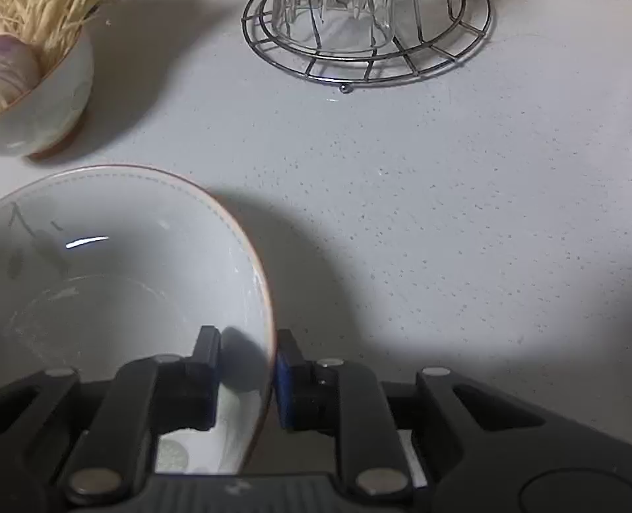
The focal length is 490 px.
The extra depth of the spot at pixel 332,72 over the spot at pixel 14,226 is 9.1 centimetres.
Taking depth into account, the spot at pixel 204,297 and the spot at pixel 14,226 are 9.5 centimetres apart.
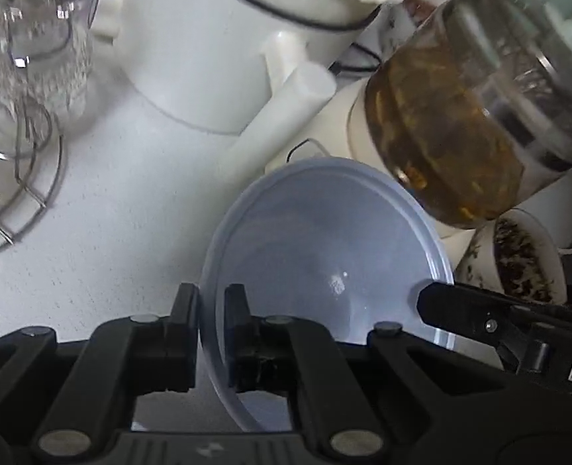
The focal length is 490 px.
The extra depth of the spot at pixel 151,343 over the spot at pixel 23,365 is 2.8 centimetres.
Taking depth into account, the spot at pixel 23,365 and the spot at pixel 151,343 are 3.2 centimetres apart.
